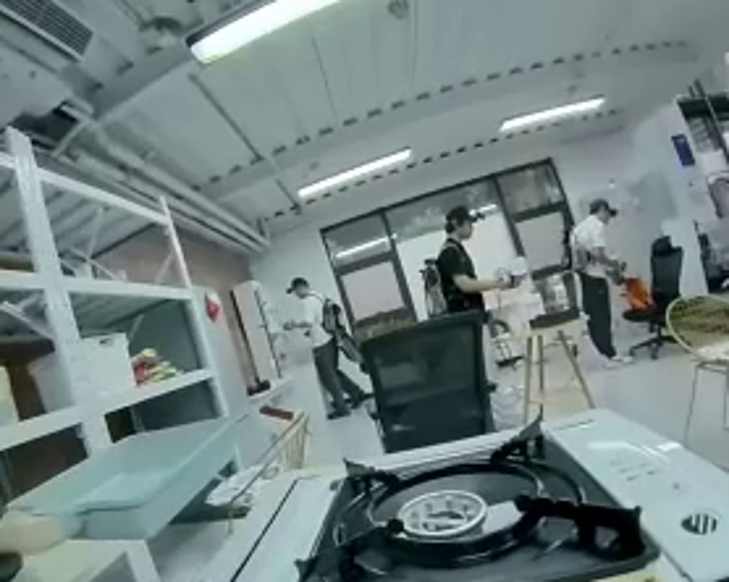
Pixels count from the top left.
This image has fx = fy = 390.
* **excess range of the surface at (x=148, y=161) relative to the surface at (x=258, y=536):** 2.120 m
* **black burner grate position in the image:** (x=457, y=507)
